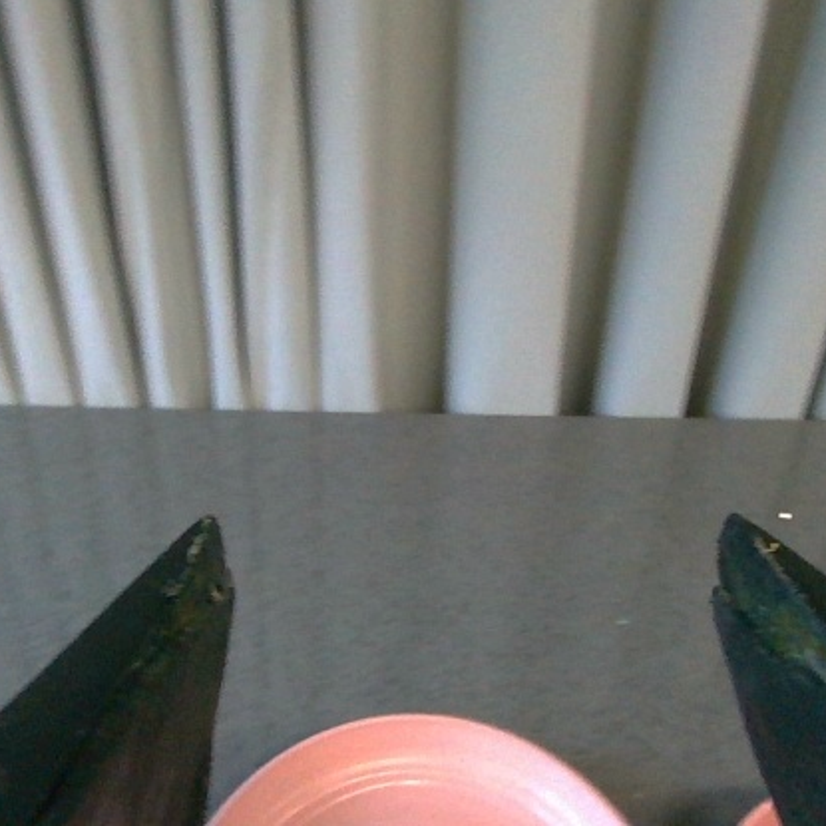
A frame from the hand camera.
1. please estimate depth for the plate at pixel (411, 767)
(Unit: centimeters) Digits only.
36.5
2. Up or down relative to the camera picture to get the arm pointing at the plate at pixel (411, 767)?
down
